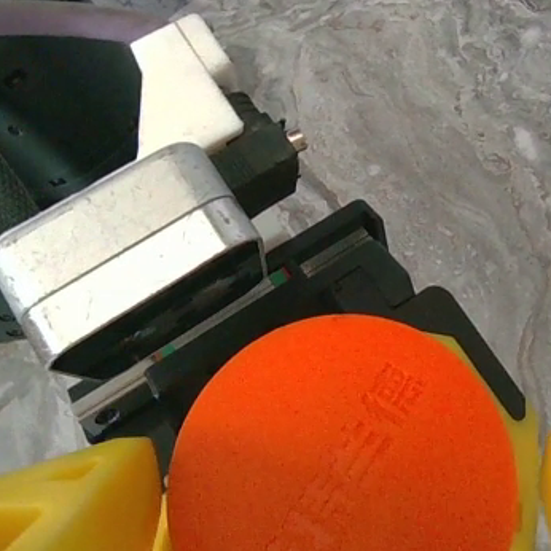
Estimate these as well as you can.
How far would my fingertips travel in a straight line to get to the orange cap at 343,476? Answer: Looks like 10 mm.
